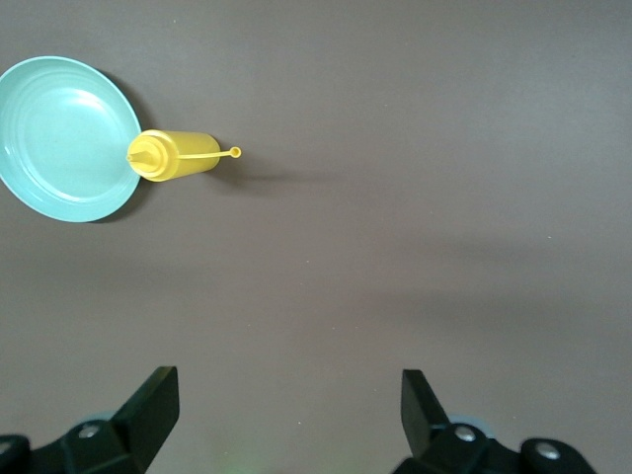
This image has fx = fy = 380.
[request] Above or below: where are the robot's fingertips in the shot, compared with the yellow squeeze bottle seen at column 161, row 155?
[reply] In the shot, the robot's fingertips are below the yellow squeeze bottle seen at column 161, row 155.
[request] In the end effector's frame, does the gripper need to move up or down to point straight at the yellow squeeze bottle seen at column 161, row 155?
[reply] Move up.
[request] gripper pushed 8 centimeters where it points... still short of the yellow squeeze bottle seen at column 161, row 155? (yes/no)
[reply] Yes
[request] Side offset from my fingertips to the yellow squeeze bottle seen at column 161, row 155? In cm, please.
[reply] 13.2 centimeters to the left, roughly.
